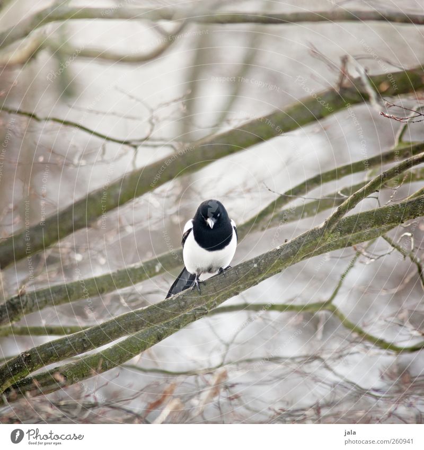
Prompt: How far back from the lens is the black and white bird at (206, 245)?
A) 2.4 m
B) 1.4 m
Response: B)

Prompt: Set the gripper width for the black and white bird at (206, 245): how wide is it?
A) 0.1 m
B) 0.2 m
Response: A)

